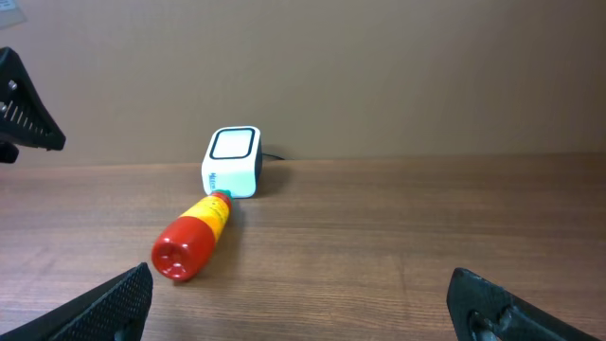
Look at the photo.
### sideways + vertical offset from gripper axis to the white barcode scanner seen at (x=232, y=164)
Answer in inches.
4.4 inches to the left; 5.0 inches down

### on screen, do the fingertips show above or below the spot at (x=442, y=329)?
above

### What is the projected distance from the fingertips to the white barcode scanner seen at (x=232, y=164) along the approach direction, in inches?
15.1 inches

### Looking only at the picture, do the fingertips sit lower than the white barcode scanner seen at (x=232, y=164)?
yes

